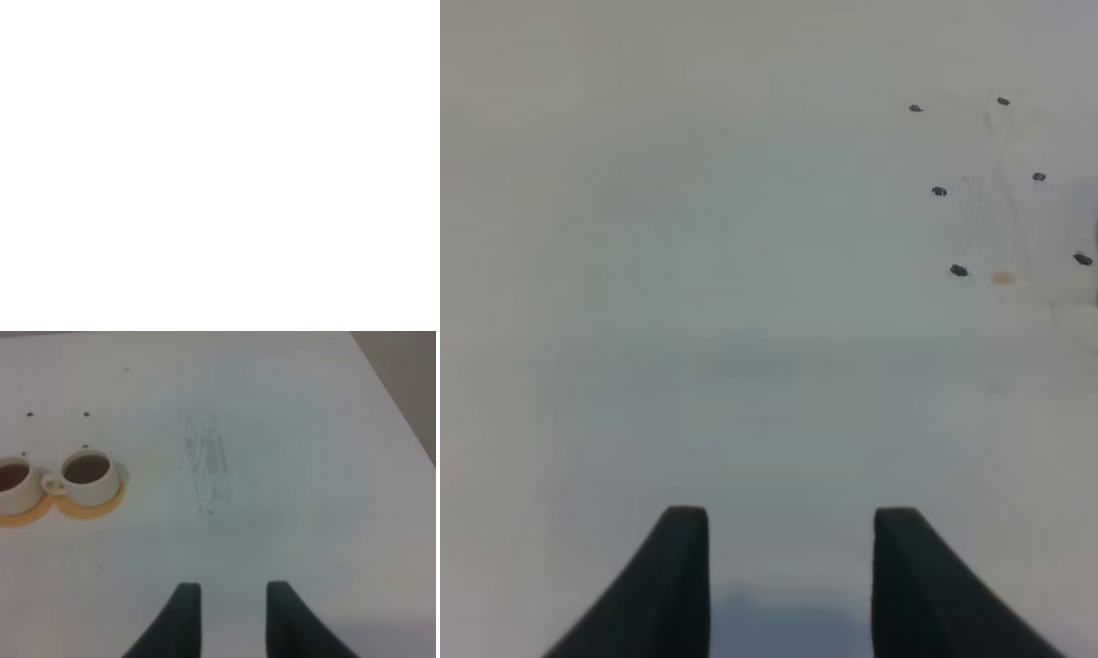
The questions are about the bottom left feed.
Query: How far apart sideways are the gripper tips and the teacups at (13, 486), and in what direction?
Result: left by 19.7 cm
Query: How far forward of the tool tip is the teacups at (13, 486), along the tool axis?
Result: approx. 27.2 cm
